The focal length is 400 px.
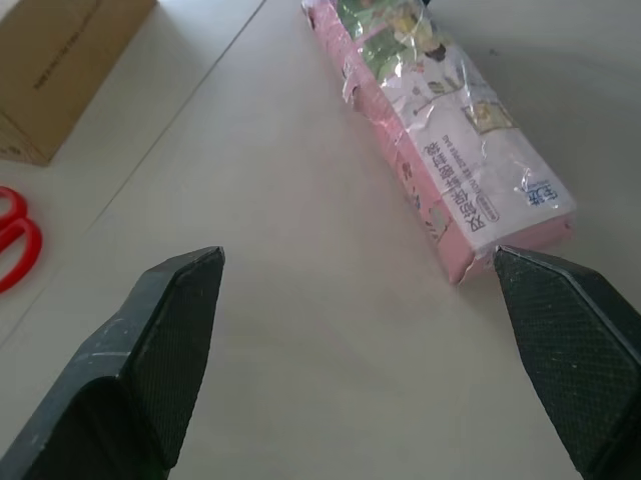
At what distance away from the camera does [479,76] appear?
22.2 centimetres

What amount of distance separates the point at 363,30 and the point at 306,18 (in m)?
0.110

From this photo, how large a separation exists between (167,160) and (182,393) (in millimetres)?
263

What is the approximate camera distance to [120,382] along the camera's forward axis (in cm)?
5.5

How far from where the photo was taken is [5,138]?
0.299 meters

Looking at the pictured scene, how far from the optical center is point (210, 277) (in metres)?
0.089

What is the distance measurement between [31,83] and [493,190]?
0.334 meters

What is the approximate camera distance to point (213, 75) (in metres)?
0.332

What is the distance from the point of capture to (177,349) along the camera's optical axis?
6.9cm

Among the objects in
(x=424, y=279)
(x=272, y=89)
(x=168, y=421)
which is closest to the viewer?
(x=168, y=421)

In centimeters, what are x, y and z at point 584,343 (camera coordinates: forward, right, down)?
(6.6, 4.4, 1.7)

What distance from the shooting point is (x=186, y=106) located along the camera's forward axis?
0.322 meters

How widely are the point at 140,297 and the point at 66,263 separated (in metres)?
0.256

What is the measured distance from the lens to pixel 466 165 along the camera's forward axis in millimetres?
194

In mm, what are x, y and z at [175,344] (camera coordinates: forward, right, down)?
(69, -25, 18)

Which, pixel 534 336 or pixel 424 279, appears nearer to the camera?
pixel 534 336

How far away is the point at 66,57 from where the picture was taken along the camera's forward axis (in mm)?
318

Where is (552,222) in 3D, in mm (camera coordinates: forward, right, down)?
(182, 107, -9)

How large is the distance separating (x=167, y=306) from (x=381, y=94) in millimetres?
202

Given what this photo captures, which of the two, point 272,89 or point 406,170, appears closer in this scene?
point 406,170

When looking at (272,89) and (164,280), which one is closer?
(164,280)

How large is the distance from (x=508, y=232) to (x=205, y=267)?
0.143m

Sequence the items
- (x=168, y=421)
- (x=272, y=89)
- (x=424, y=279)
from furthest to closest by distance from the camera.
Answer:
(x=272, y=89) > (x=424, y=279) > (x=168, y=421)
